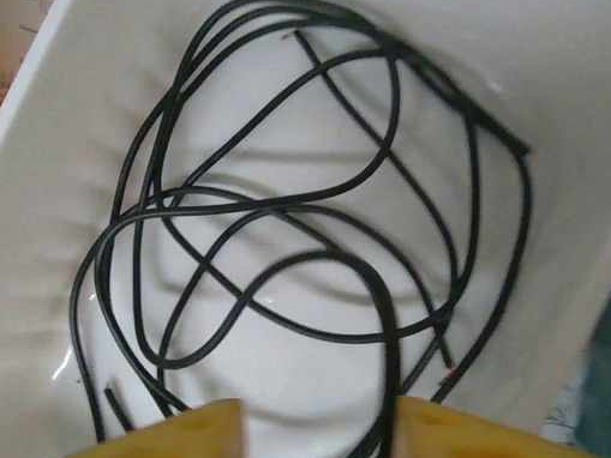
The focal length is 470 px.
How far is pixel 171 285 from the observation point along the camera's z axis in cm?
18.8

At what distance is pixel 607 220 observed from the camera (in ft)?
0.34

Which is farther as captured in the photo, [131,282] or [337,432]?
[131,282]

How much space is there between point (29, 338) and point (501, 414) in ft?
0.55

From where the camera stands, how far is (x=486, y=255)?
16.2cm

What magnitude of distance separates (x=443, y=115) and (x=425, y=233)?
0.142 feet

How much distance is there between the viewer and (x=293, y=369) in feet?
0.57

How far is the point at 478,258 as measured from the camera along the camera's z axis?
0.16 metres

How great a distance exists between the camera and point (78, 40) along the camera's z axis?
0.465 feet

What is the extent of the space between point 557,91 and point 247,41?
113mm

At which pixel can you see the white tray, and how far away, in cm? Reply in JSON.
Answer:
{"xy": [607, 101], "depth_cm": 11.8}

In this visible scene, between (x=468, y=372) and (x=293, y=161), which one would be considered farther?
(x=293, y=161)

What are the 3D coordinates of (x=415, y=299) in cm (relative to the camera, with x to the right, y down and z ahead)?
(4.0, 2.5, 16.8)

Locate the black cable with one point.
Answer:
(305, 230)

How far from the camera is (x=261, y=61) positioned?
0.612ft

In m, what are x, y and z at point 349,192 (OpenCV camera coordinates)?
(0.017, -0.014, 0.177)

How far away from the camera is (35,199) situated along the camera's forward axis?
15.3 centimetres
